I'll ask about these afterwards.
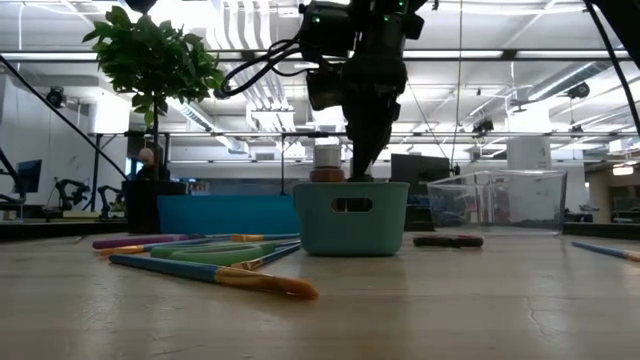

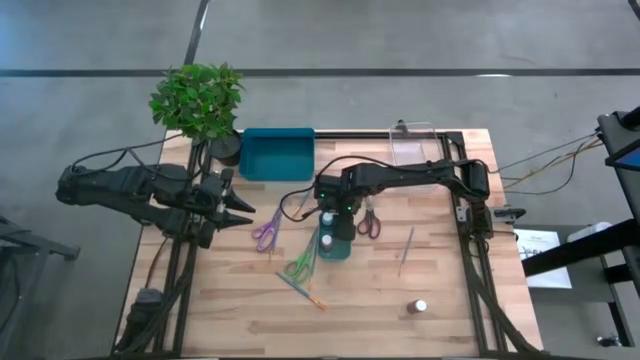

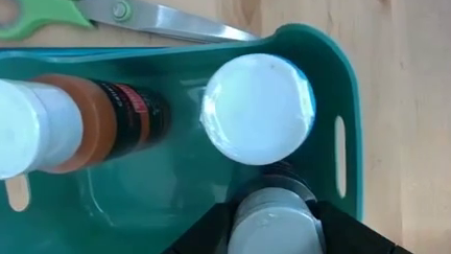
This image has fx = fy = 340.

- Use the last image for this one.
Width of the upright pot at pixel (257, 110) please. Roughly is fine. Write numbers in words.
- Three centimetres.
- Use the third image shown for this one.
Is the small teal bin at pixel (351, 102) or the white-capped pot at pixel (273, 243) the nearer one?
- The white-capped pot.
